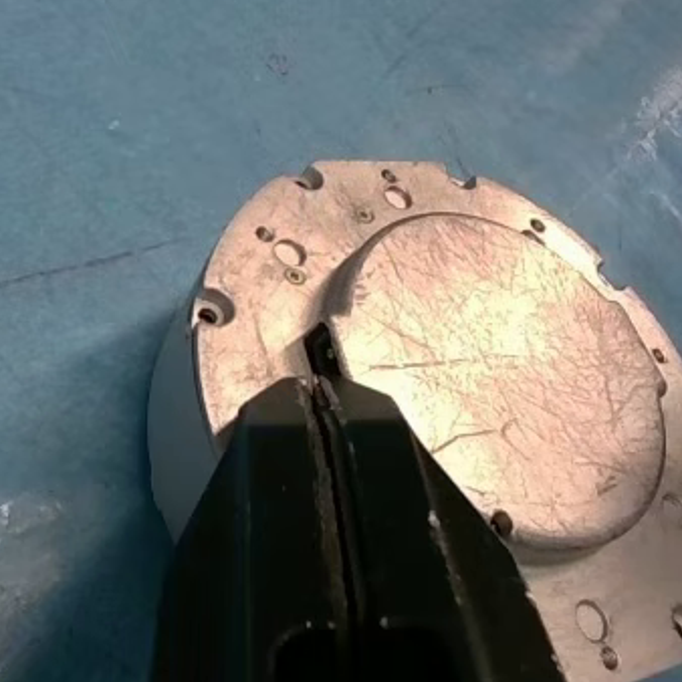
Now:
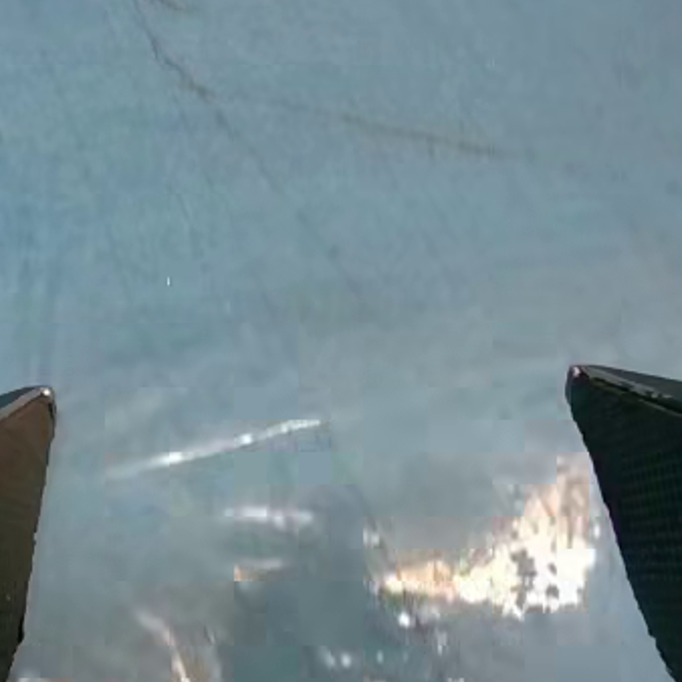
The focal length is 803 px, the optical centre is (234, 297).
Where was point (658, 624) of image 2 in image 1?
on the gripper
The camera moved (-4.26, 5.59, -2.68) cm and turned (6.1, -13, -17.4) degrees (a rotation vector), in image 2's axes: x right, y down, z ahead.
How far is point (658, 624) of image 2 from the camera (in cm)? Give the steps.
In image 1: it moves with the camera, so can't triangulate
Depth by eye ≈ 8.6 cm
